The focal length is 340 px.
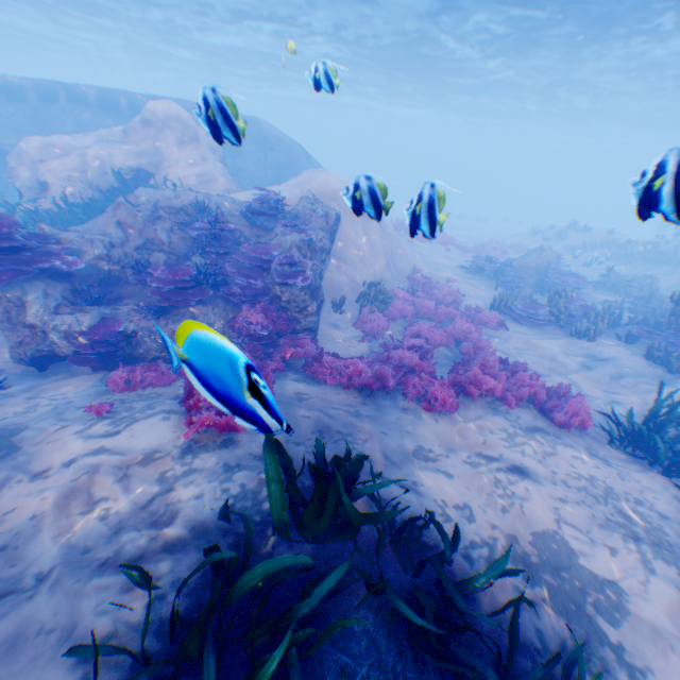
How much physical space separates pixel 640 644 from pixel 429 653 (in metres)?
2.60

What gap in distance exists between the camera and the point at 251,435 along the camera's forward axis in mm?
4547

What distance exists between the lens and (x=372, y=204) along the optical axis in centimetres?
383

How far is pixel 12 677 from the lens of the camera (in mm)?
2305

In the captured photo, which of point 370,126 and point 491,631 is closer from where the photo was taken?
point 491,631

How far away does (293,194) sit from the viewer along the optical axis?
39.6 feet

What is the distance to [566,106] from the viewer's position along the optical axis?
120ft

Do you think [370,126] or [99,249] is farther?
[370,126]

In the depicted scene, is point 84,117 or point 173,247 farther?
point 84,117

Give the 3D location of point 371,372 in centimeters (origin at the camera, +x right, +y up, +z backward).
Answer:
(63, -66, -688)

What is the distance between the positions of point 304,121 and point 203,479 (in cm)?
9261

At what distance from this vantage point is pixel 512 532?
4.28 metres

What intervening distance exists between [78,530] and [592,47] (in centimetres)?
3270

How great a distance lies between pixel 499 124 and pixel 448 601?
214 ft

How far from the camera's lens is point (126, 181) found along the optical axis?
12578 millimetres

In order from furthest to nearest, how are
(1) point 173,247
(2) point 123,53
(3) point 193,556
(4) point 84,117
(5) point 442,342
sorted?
(2) point 123,53 → (4) point 84,117 → (5) point 442,342 → (1) point 173,247 → (3) point 193,556

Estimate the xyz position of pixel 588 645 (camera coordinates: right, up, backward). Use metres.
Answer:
(2.42, -2.98, -3.32)

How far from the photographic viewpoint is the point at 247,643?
8.55 ft

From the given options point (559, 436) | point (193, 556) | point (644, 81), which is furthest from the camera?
point (644, 81)

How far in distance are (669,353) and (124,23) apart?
4163 centimetres

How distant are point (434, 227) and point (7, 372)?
8.66m

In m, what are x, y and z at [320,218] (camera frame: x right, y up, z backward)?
(-0.64, 3.95, -11.03)

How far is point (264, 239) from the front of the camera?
32.5 feet
